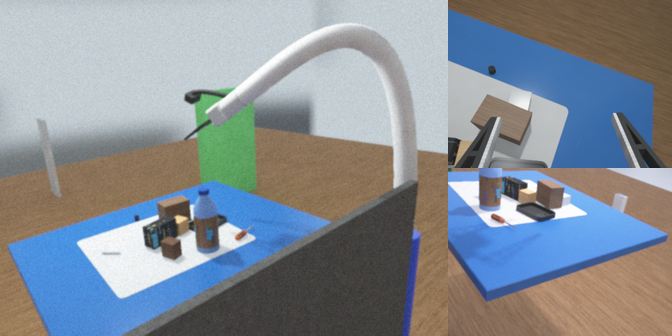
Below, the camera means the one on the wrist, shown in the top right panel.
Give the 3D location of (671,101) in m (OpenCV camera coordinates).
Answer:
(0.985, 0.150, 1.493)

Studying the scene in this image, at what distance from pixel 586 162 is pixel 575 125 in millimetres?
84

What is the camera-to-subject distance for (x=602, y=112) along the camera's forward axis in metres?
0.437

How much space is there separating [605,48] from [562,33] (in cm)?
42.2

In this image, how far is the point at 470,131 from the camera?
357 mm

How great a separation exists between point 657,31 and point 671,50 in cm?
25.6

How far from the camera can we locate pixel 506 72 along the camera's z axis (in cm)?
43.1

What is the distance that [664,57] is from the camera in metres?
1.710

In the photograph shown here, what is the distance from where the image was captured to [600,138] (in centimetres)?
40.7

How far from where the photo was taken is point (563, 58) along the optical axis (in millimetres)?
484

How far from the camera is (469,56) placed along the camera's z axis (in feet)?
1.412

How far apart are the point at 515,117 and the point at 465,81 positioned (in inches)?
6.99

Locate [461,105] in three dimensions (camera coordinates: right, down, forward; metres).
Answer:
(-0.216, 0.048, 0.375)

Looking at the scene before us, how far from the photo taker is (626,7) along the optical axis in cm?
193.1

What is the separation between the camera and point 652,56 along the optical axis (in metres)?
1.682

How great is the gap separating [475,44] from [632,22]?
5.929ft

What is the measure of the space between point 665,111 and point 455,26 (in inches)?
61.95

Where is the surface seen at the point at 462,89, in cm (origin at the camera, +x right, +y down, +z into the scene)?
(-22.3, 1.2, 39.1)
